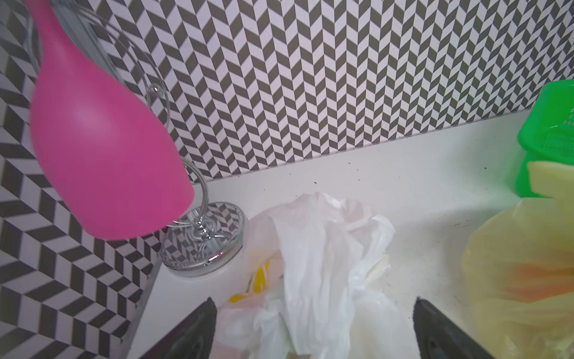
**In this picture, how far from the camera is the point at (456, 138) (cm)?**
Depth: 50 cm.

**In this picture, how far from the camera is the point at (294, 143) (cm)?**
Depth: 52 cm.

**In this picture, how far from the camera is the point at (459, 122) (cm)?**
Depth: 57 cm.

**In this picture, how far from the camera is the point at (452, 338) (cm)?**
Depth: 7 cm.

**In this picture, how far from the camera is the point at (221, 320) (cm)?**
Depth: 15 cm.

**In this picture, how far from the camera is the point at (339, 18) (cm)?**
Depth: 40 cm.

